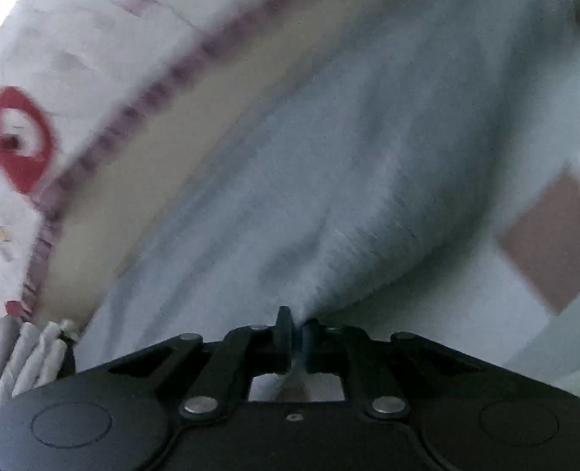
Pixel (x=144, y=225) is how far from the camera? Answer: Around 585 millimetres.
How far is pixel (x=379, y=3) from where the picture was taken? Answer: Around 410 millimetres.
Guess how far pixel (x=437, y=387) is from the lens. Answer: Around 59 millimetres.
